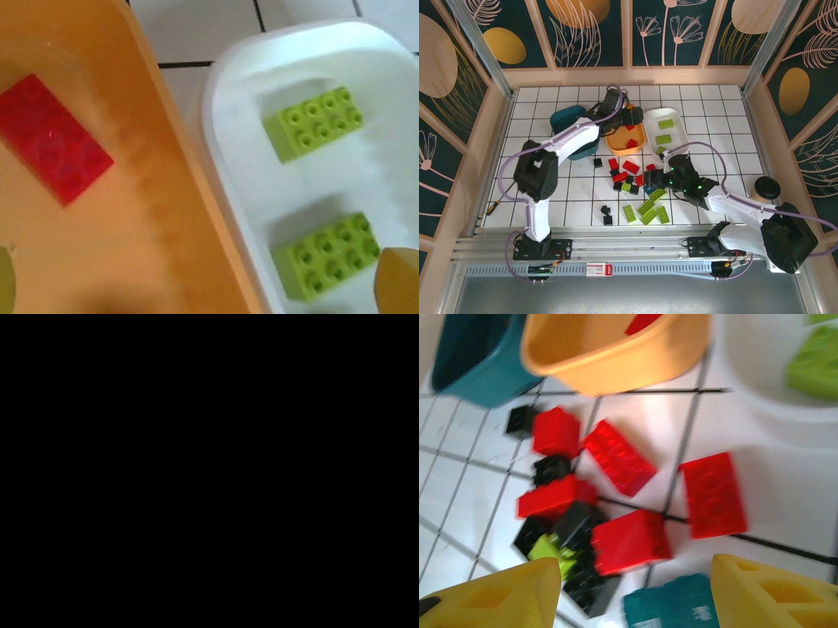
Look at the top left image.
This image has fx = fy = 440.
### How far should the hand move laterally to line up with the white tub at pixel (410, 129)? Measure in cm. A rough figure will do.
Close to 14 centimetres right.

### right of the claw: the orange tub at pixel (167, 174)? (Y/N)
N

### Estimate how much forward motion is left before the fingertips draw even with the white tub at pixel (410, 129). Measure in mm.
I'd say 182 millimetres.

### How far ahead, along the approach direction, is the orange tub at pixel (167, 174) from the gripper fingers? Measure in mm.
Around 108 millimetres forward.

